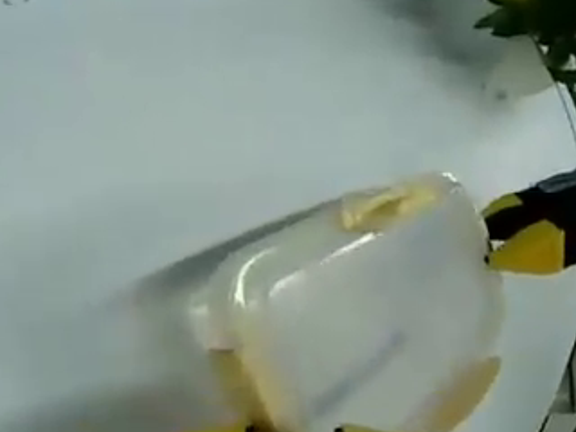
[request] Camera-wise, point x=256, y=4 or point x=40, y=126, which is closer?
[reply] point x=40, y=126
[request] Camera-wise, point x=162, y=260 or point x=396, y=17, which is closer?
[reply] point x=162, y=260
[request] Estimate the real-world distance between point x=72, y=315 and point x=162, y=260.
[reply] approximately 5.3 cm
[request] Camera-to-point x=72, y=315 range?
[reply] approximately 14.8 cm
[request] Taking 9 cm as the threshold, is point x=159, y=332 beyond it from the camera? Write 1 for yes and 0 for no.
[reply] 1
